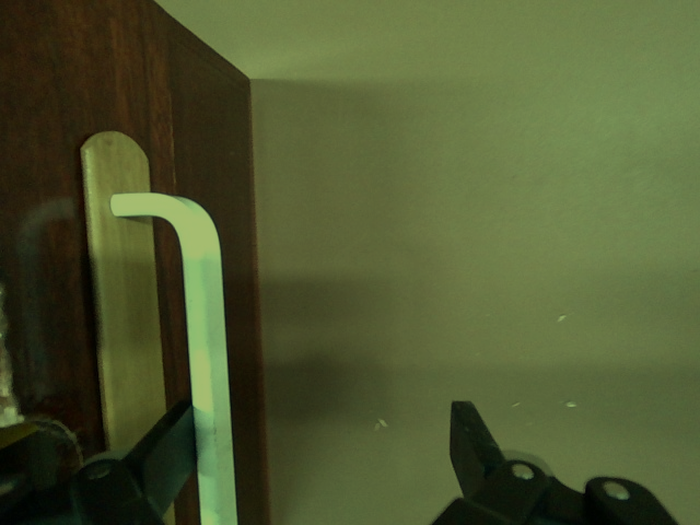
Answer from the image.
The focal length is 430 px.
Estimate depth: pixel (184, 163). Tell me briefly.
Maybe 19.6 centimeters.
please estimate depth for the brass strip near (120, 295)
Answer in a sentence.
It's roughly 14.4 centimeters from the lens.
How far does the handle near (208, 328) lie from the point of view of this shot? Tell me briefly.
13.4 centimeters, roughly.
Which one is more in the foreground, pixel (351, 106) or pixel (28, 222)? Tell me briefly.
Pixel (28, 222), I think.
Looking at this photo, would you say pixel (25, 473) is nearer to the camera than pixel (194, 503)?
Yes.
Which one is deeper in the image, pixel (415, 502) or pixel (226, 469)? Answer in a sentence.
Pixel (415, 502) is further away.
